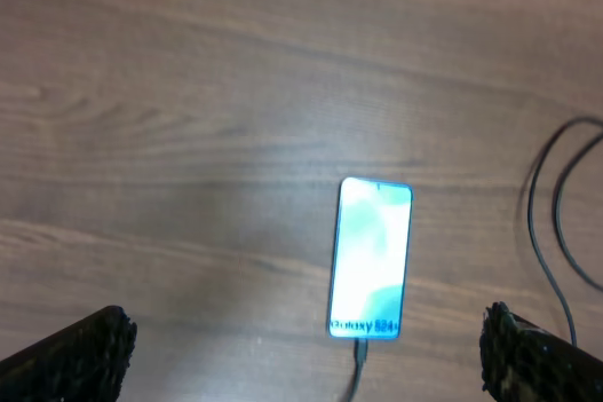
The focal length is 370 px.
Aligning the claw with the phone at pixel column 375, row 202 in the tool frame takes 2.5in to the right and 3.9in down.
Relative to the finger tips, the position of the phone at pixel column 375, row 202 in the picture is higher.
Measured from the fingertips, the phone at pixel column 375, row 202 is 11.4in away.
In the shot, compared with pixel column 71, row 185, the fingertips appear lower.
